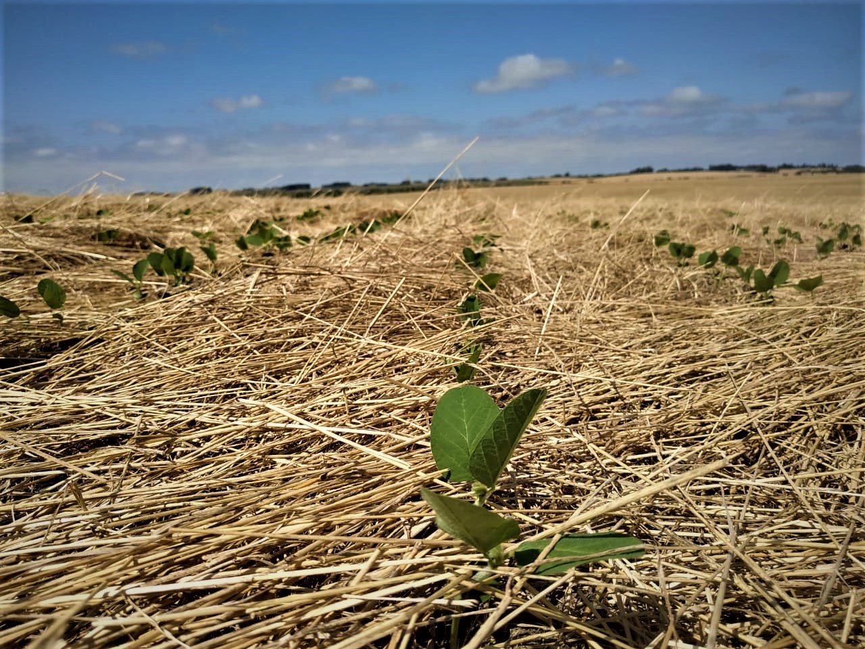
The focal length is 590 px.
The real-world distance between the small green sprout at (484, 463) and the green soybean leaf at (578, 551) is approximately 4 centimetres.
The actual distance between the spot at (399, 485) and the spot at (453, 423) is close to 5 centimetres.
The distance from the camera to the green soybean leaf at (578, 551) is 20 centimetres.
The spot at (399, 485) is at a depth of 27 centimetres.
Measured from the camera, the small green sprout at (484, 463) is 22 centimetres away.
The spot at (382, 513) has a depth from the camera of 26 centimetres.
